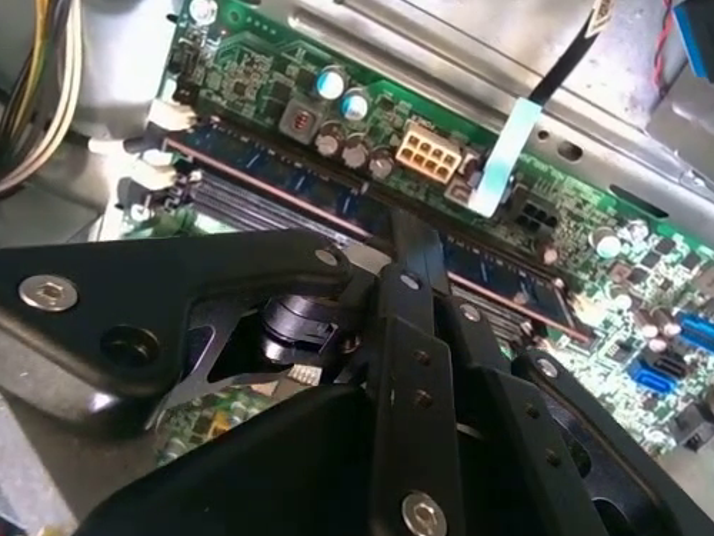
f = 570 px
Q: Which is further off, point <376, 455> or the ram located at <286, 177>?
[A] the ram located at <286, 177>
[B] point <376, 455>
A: [A]
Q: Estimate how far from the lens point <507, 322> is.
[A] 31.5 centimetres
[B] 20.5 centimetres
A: [B]
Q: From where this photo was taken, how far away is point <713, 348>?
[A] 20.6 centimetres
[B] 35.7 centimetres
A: [A]
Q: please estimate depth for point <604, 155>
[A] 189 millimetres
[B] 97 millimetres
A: [A]
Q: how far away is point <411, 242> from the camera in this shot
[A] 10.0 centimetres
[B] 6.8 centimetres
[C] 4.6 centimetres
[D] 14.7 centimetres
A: [D]
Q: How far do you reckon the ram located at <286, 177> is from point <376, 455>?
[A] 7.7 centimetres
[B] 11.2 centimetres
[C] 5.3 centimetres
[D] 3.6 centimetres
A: [B]
